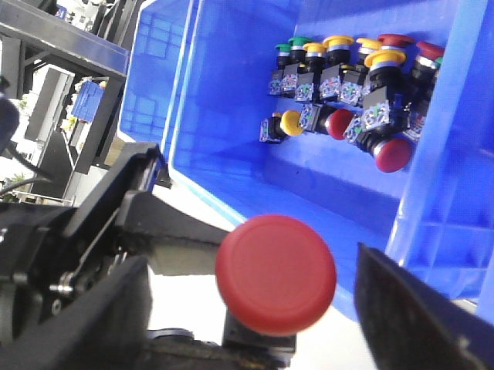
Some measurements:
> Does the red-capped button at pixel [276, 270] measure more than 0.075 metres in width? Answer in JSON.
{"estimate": false}
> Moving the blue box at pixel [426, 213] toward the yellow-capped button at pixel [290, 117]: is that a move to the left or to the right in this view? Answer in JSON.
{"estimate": "left"}
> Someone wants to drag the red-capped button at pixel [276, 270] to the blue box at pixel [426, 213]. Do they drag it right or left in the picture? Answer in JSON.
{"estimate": "right"}
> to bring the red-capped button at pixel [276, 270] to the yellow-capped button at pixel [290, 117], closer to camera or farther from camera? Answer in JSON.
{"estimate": "farther"}
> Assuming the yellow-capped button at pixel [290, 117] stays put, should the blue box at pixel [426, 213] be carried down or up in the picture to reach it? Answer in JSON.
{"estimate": "up"}
